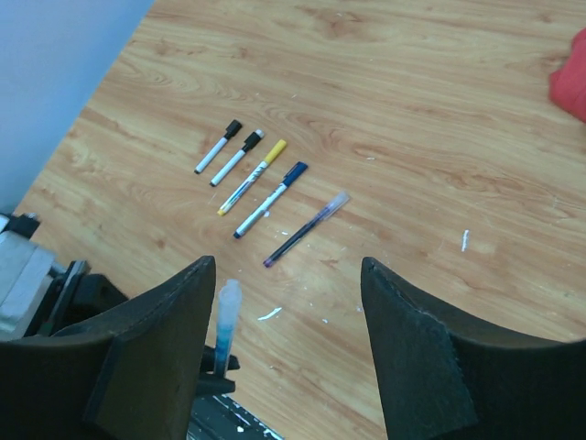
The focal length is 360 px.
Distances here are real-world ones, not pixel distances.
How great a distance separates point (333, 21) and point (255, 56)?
141mm

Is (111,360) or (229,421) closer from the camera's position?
(111,360)

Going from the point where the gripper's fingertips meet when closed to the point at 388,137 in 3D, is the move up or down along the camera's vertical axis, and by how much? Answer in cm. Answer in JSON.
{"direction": "up", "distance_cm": 12.8}

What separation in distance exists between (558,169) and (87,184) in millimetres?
704

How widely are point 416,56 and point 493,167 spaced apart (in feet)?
0.653

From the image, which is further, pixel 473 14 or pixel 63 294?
pixel 473 14

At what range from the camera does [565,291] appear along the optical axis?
0.361 metres

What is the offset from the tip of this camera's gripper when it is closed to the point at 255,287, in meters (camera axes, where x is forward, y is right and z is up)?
(0.318, -0.039, -0.072)

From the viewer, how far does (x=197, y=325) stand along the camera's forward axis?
0.121 meters

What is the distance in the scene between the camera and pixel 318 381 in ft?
1.334

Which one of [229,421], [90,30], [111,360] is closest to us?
[111,360]

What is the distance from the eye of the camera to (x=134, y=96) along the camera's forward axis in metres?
0.666

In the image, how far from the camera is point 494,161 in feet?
1.390

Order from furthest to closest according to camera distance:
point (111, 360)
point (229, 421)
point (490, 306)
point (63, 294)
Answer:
point (229, 421), point (490, 306), point (63, 294), point (111, 360)

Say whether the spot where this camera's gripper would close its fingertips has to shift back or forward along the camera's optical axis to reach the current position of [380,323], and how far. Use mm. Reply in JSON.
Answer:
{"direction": "back", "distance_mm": 30}

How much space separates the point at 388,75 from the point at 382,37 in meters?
0.073

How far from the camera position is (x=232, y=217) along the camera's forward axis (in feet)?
1.684

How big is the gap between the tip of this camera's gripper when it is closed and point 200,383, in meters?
0.134

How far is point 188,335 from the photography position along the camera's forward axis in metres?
0.110

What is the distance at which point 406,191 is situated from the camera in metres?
0.446

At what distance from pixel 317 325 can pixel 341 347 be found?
3.8 cm

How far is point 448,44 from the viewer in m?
0.495

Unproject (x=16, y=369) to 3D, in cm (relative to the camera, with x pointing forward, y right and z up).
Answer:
(4.6, -3.6, -2.0)

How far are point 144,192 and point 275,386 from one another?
0.364m

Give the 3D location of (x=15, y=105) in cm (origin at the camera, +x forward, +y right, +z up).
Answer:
(65.5, -51.2, 20.8)

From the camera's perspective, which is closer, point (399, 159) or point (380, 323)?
point (380, 323)

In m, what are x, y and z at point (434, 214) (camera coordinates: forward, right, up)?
(0.427, 0.173, 0.005)
